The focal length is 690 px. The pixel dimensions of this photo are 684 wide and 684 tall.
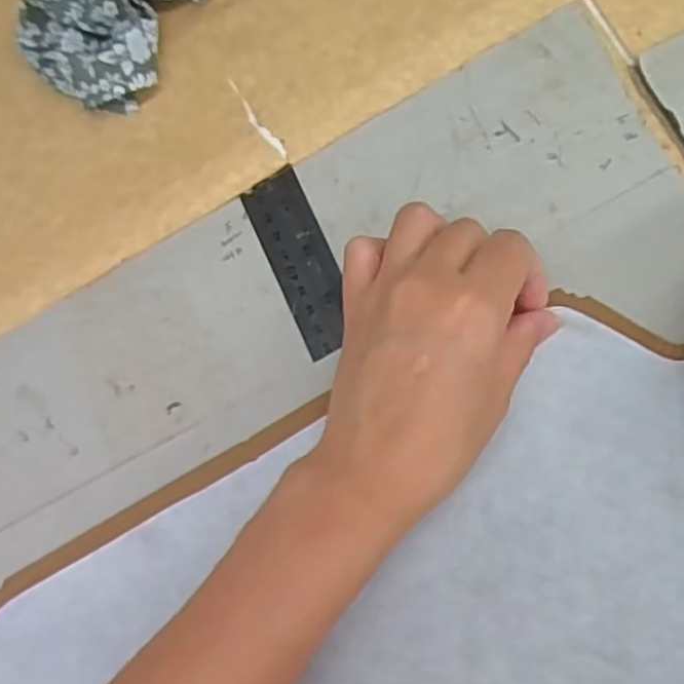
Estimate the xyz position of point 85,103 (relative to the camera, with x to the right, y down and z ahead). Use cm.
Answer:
(-12.1, -11.1, 35.2)

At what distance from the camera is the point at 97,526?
12.42 inches

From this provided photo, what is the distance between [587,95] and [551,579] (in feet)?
0.726

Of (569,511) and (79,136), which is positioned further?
(79,136)

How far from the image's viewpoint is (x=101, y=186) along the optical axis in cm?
35.5

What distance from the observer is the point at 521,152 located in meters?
0.331

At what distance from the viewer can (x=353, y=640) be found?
0.282 meters

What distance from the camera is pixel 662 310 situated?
303mm

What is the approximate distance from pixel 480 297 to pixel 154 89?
0.694ft

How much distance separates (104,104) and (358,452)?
21.8 centimetres

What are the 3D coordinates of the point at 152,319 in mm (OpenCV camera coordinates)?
(-90, -9, 339)

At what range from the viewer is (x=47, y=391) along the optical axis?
33.8cm

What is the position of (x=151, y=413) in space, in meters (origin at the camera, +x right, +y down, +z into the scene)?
(-0.089, 0.034, 0.325)

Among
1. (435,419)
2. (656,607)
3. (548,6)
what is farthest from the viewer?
(548,6)

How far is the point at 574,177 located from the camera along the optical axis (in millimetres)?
325

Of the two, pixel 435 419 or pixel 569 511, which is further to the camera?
pixel 569 511

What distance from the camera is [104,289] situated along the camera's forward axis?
1.127 feet

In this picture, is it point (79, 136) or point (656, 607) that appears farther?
point (79, 136)

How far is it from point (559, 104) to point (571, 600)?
225 mm

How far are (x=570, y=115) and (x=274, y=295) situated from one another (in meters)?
0.160

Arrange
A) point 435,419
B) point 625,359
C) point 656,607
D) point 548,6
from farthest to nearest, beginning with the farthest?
point 548,6 → point 625,359 → point 656,607 → point 435,419

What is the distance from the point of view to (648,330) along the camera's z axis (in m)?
0.300

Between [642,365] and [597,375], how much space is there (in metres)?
0.020
